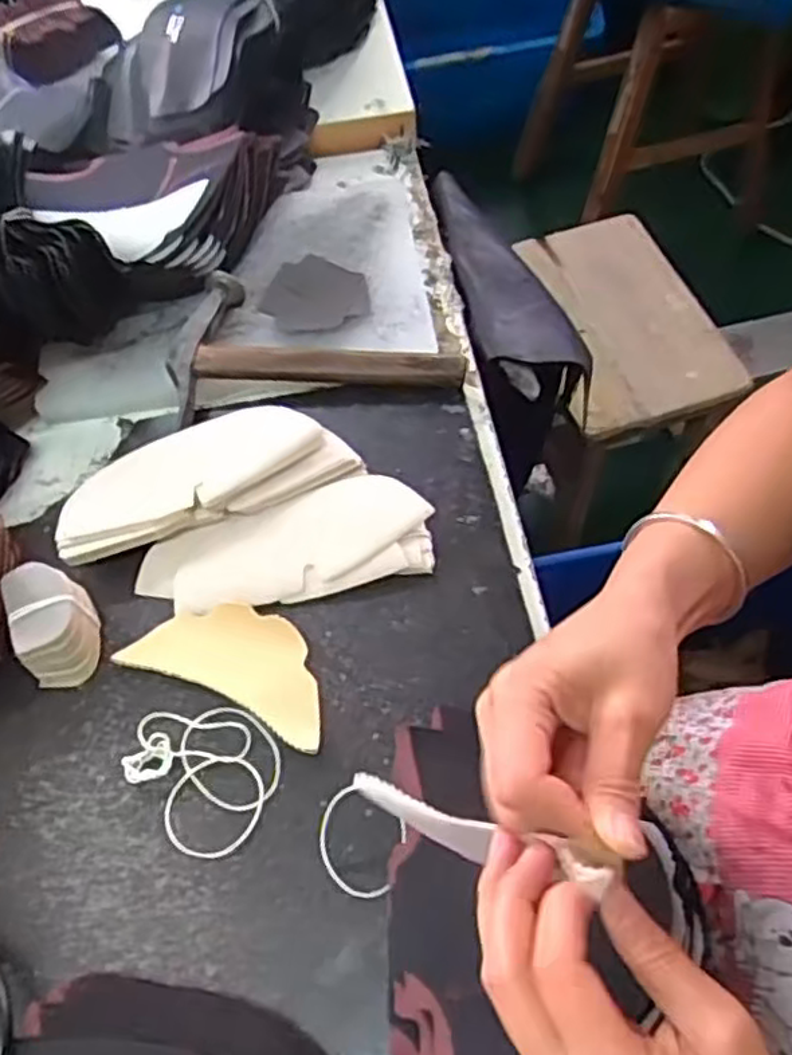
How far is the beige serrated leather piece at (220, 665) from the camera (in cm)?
49.4
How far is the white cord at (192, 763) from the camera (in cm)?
46.8
